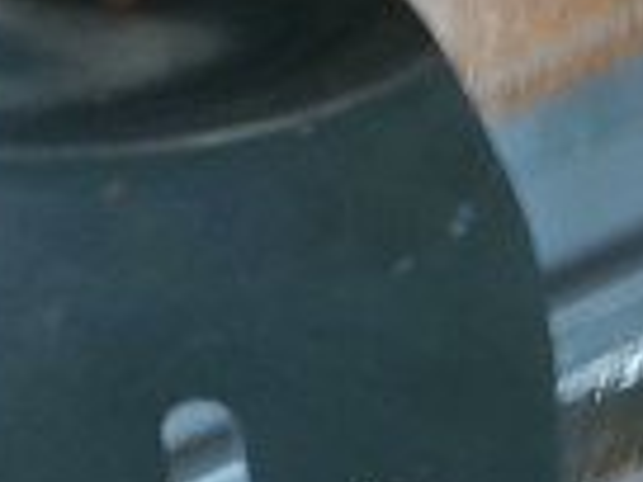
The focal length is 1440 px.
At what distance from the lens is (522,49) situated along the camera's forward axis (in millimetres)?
264

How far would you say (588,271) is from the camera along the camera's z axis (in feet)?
0.65

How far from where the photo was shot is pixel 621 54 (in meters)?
0.20

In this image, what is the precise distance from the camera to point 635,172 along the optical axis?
0.648ft

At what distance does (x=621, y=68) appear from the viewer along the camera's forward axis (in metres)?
0.20

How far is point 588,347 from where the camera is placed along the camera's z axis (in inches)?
7.59

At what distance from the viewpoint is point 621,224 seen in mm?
199

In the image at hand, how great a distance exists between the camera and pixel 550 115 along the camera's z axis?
0.659ft

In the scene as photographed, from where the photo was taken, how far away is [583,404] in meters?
0.20
